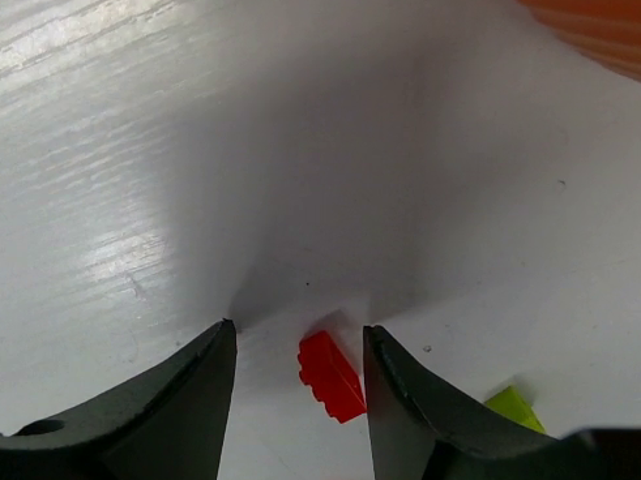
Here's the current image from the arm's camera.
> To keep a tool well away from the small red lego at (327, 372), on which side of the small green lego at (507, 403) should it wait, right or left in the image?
Right
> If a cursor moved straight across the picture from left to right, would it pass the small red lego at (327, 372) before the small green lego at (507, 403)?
Yes
